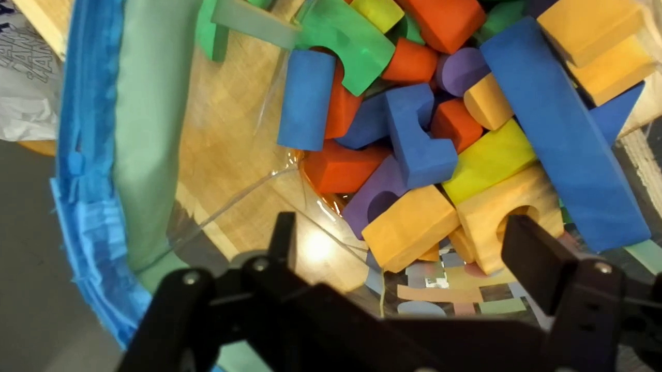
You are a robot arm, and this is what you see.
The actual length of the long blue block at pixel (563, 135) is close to 16.6 cm.
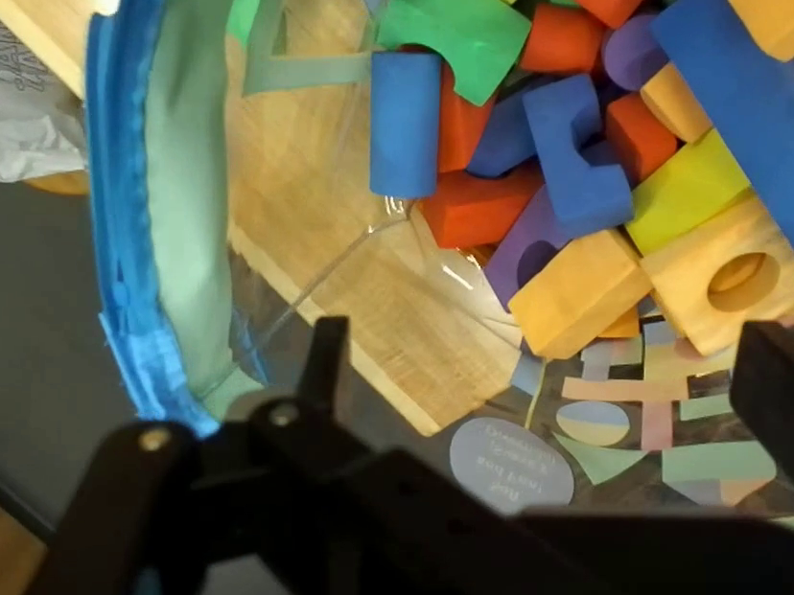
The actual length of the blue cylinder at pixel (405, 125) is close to 7.7 cm.
